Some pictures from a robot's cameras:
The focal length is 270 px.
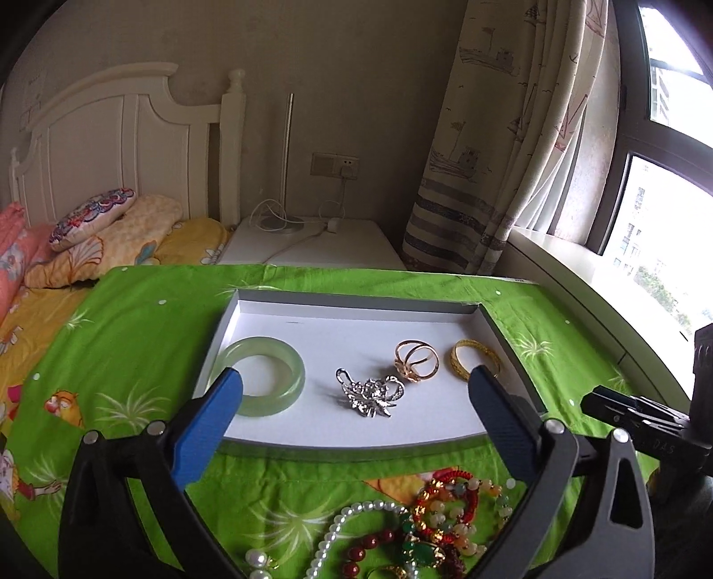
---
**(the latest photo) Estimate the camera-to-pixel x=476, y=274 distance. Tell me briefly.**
It's 62.2 cm away.

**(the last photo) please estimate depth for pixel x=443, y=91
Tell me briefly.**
80.0 cm, roughly.

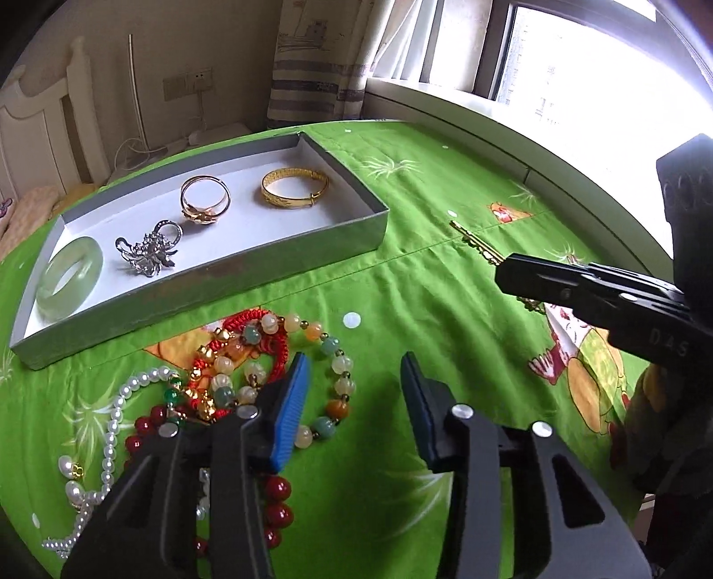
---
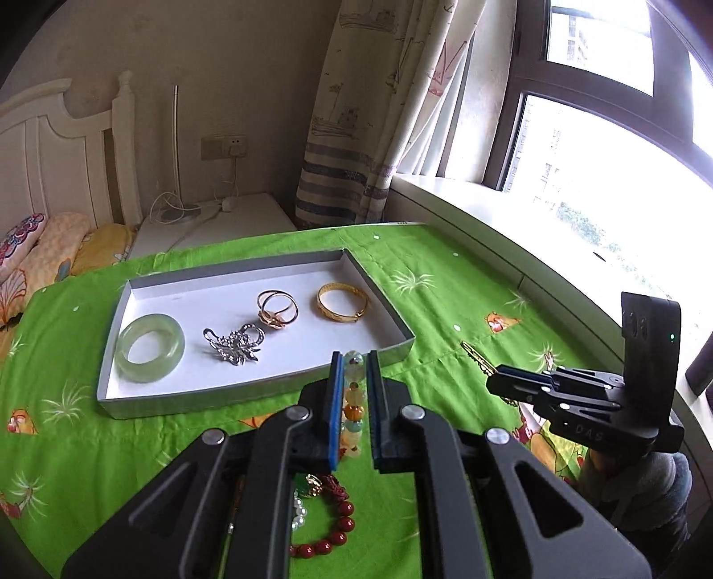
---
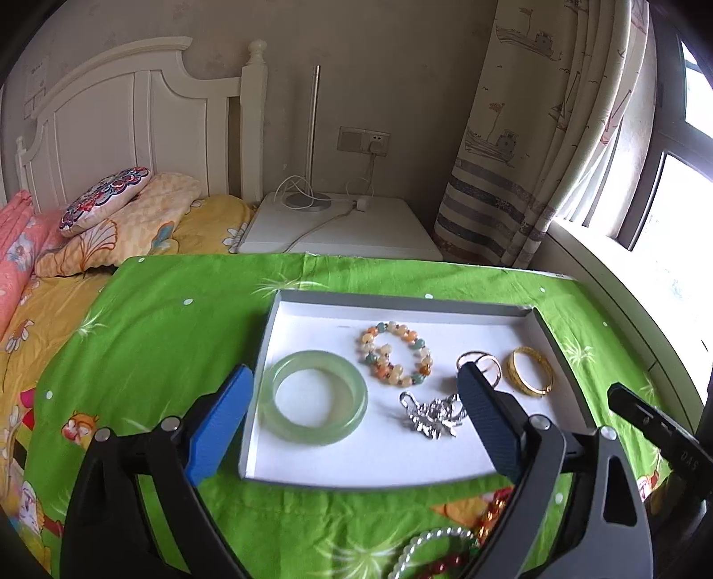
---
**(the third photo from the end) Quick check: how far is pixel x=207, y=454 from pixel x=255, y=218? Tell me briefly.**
About 17.3 cm.

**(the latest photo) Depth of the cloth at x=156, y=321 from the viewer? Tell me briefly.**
About 22.9 cm.

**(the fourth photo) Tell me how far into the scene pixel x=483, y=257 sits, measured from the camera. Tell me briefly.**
Maybe 74.5 cm.

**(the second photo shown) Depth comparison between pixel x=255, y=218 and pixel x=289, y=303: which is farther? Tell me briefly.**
Pixel x=255, y=218 is the more distant one.

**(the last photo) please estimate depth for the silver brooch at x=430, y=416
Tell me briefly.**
Its depth is about 18.8 cm.

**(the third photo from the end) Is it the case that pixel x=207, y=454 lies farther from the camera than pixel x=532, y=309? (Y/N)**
N.

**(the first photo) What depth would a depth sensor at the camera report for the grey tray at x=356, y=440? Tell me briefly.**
Roughly 18.7 cm from the viewpoint.

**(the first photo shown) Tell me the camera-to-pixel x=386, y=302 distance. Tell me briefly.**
30.5 cm.

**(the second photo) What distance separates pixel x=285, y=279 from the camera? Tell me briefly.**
It's roughly 16.2 cm from the lens.

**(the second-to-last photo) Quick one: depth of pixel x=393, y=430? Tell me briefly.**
It's roughly 7.4 cm from the lens.

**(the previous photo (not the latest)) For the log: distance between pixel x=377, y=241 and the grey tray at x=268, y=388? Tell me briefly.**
Around 32.5 cm.

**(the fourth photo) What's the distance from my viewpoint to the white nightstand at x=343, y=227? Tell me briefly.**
74.3 cm.

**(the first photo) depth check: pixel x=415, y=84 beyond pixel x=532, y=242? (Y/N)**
Y.

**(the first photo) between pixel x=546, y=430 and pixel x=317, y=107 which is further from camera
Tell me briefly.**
Probably pixel x=317, y=107.

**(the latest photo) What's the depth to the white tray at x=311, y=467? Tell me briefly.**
Its depth is about 15.7 cm.

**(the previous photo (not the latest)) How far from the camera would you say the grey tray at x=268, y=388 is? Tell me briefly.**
The grey tray at x=268, y=388 sits about 19.8 cm away.

